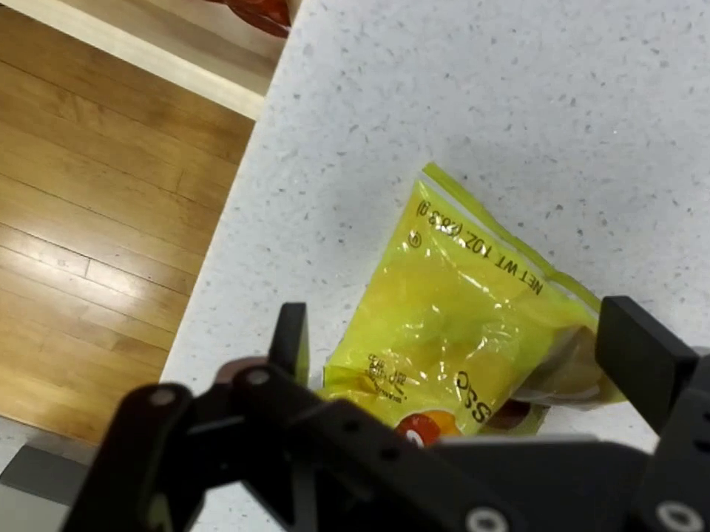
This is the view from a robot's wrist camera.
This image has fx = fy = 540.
Question: Give me the range from the camera to the spot at pixel [179, 181].
Answer: 4.1 ft or so.

Question: What's the range from the camera to the spot at pixel [133, 40]?
Answer: Maybe 0.8 ft.

Question: I'd like to know the distance between the spot at pixel [67, 135] and the spot at pixel [179, 181].
Answer: I'd say 0.8 ft.

Question: Please report the distance between the lens and the spot at pixel [67, 135].
Answer: That's 4.0 ft.

Question: Given the spot at pixel [59, 387] and the spot at pixel [620, 490], return the one farther from the camera.
Answer: The spot at pixel [59, 387] is further away.

Question: How distant is the spot at pixel [61, 469] from the spot at pixel [705, 452]?
Answer: I'd say 6.1 ft.

Question: Given the spot at pixel [61, 469] and the spot at pixel [705, 452], return the one closer to the camera.
Answer: The spot at pixel [705, 452], I think.

